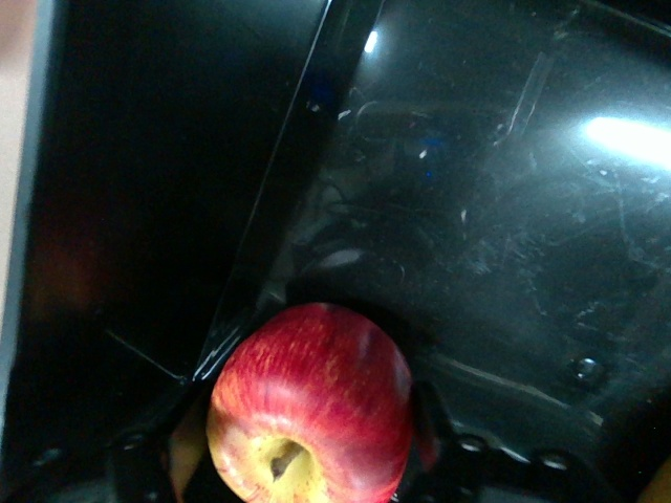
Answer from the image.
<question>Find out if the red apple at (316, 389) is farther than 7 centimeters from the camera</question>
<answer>Yes.</answer>
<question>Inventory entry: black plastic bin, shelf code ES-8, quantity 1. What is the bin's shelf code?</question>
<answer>The bin's shelf code is ES-8.</answer>
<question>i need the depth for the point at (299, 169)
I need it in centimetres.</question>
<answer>16.1 centimeters.</answer>
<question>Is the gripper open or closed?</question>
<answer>The gripper is partly open, with its fingers apart.</answer>
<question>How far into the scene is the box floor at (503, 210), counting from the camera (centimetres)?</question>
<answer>14.8 centimeters.</answer>
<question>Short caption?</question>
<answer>Wrist view into a black bin</answer>
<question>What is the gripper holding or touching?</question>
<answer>It appears to be holding a red and yellow apple between its fingers.</answer>
